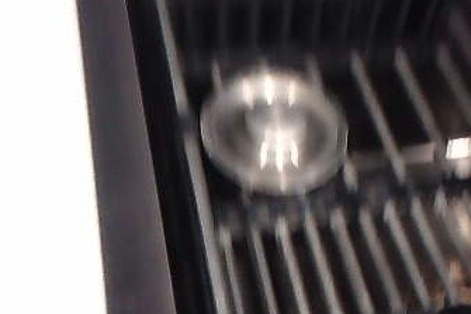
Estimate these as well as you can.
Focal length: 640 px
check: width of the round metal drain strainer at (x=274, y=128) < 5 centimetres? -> no
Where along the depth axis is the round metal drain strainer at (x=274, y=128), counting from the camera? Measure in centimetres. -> approx. 36.6 centimetres
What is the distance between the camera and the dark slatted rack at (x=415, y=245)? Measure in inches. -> approx. 14.1 inches
